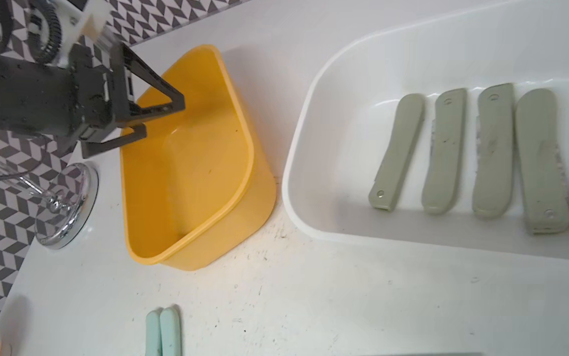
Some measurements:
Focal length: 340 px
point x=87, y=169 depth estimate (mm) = 542
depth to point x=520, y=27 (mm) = 261
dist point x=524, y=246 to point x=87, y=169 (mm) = 582
